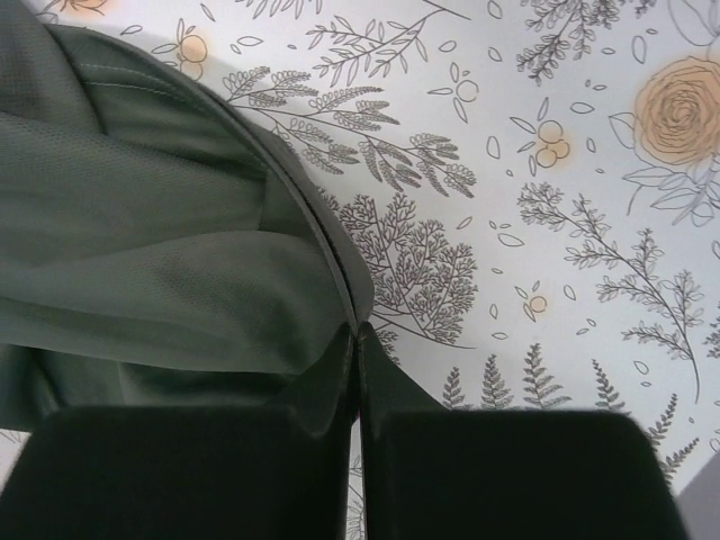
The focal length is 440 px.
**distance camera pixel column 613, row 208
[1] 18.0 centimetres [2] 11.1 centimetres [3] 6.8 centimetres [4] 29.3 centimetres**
1

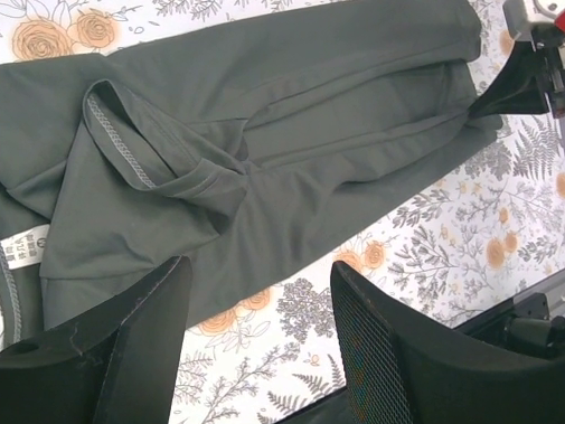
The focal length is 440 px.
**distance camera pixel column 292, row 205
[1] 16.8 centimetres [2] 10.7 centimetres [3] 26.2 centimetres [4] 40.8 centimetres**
4

